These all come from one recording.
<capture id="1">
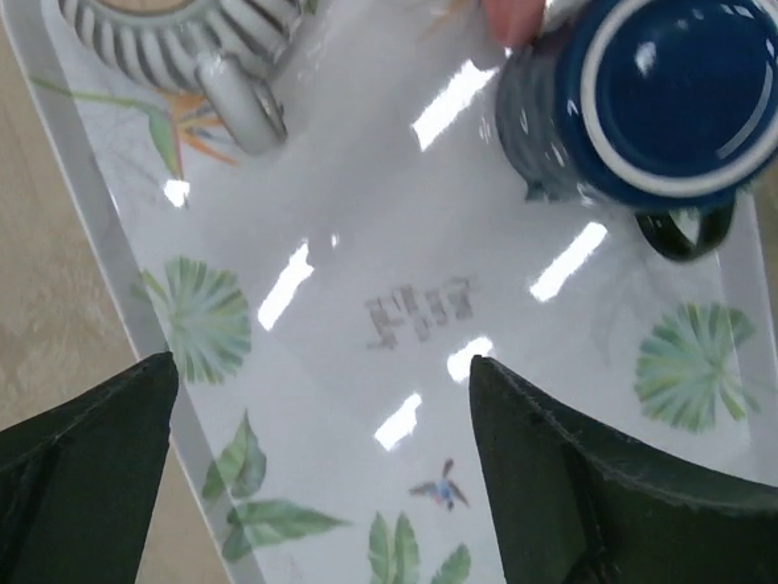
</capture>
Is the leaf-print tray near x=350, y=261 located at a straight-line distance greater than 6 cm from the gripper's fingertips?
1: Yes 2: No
1: Yes

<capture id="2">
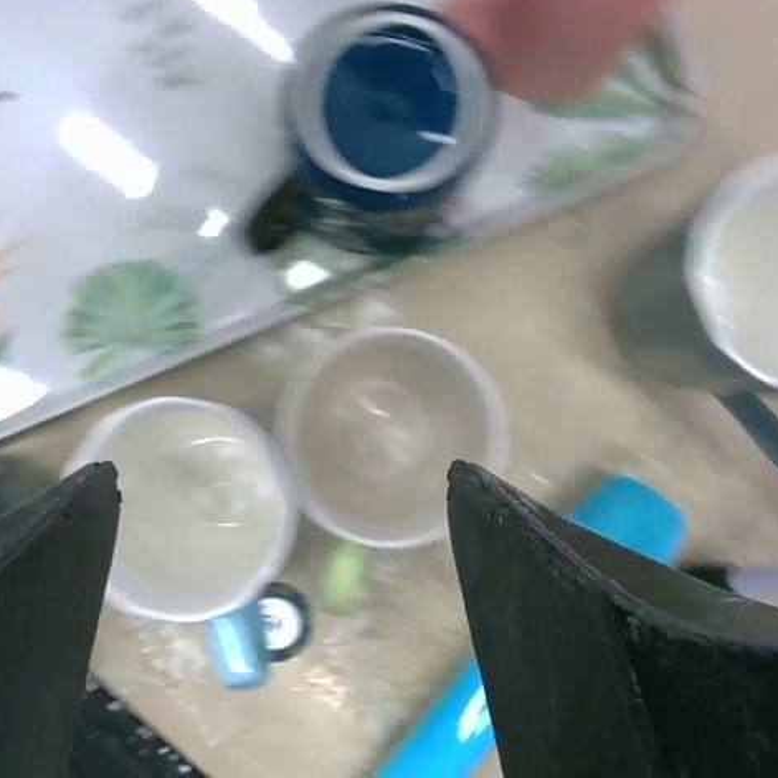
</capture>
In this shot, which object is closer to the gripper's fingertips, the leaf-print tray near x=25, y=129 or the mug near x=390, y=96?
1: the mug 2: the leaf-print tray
1: the mug

